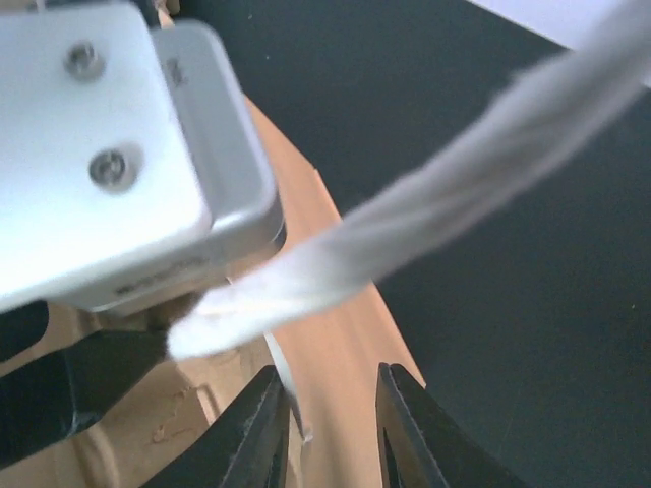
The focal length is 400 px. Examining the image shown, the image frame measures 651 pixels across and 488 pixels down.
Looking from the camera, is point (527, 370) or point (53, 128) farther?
point (527, 370)

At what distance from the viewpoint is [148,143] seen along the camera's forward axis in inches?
2.22

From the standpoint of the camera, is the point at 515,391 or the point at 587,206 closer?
the point at 515,391

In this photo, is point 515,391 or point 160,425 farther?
point 515,391

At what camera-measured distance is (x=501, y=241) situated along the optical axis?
39.3cm

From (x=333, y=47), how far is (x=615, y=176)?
35.0 centimetres

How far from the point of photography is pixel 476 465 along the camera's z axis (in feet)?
0.171

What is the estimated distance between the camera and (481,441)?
332 millimetres

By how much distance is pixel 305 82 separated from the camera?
0.470 meters

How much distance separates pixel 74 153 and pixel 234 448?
0.156 feet

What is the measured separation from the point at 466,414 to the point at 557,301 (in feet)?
0.455

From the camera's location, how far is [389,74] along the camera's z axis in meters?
0.470

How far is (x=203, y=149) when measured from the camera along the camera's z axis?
0.201ft

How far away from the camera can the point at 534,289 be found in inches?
14.80

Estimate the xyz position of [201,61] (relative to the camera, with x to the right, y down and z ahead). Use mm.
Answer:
(-20, -30, 65)

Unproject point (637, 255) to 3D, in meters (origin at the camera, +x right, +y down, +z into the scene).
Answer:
(0.309, 0.010, 0.385)
